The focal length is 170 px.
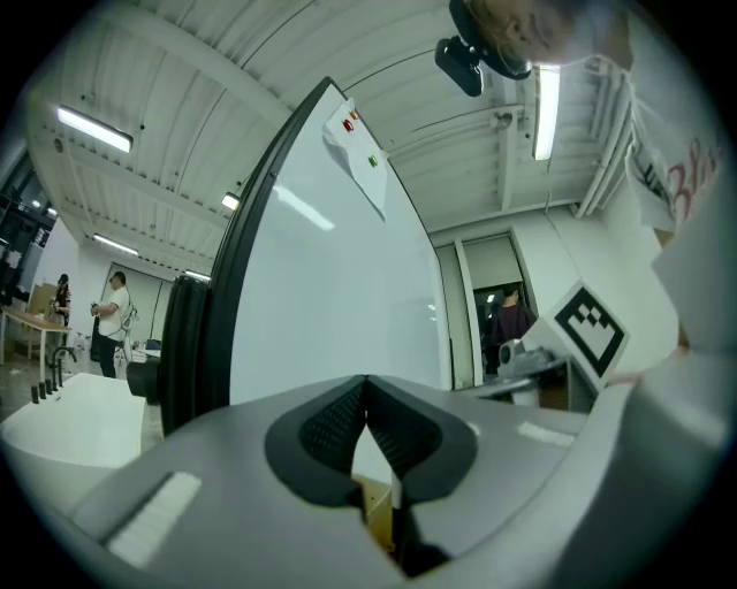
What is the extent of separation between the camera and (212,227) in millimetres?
1958

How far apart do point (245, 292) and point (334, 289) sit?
93mm

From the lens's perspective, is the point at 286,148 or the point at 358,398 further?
the point at 286,148

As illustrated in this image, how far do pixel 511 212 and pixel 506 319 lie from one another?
4.753ft

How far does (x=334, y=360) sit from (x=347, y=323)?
0.144 feet

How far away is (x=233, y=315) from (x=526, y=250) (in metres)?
2.65

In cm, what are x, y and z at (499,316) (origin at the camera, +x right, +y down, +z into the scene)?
(128.2, 22.6, 145.5)

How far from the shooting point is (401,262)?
40.1 cm

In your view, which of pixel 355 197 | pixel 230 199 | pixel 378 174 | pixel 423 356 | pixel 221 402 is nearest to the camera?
pixel 221 402

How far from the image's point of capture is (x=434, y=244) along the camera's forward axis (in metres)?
2.37

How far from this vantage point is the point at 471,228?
2124 mm

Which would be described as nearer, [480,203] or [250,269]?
[250,269]

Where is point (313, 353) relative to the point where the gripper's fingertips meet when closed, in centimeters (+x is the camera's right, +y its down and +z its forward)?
(-5.5, -0.1, 3.3)

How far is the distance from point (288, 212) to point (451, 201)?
243.0 cm

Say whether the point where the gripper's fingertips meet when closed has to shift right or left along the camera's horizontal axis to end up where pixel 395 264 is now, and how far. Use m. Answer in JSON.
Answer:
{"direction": "right", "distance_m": 0.051}

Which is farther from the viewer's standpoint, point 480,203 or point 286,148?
point 480,203

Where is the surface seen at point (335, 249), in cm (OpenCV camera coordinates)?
(-3.7, -5.2, 19.4)

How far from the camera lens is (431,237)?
7.942ft

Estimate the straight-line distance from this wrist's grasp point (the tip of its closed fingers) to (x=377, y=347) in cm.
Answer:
13.2

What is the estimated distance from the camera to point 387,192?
0.41 meters

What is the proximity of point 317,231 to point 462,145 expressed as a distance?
6.466 feet

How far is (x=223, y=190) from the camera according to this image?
1604 millimetres

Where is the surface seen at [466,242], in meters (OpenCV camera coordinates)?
(1.420, -0.744, 2.241)

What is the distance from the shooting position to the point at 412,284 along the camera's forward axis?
1.507 ft

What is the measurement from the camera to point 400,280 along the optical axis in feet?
1.22

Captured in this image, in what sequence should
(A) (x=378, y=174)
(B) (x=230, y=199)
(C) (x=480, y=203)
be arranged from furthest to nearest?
(C) (x=480, y=203) > (B) (x=230, y=199) > (A) (x=378, y=174)

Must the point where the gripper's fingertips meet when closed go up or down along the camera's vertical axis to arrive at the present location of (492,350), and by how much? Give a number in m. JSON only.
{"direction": "down", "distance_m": 0.590}
